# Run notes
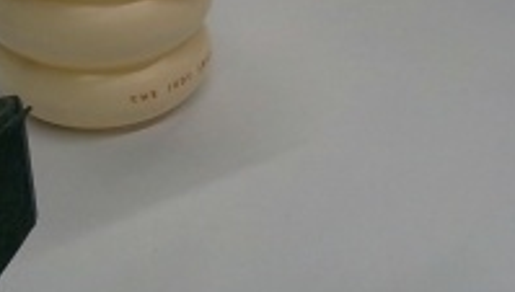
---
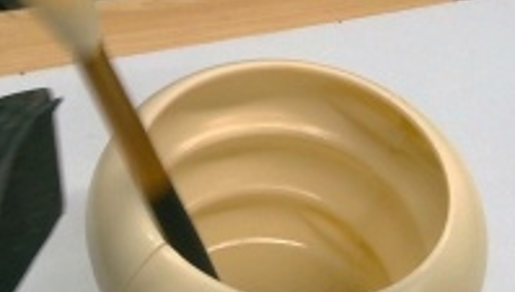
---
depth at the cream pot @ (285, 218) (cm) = 22.0
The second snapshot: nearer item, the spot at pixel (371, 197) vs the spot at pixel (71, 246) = spot at pixel (371, 197)
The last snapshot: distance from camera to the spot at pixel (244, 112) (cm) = 18.5
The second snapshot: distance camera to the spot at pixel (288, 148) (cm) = 19.7
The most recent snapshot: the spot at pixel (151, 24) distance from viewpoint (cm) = 38.0
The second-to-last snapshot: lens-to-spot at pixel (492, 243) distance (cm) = 22.2
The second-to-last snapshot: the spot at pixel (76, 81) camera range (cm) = 22.8
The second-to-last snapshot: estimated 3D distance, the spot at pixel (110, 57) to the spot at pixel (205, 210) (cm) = 7.1
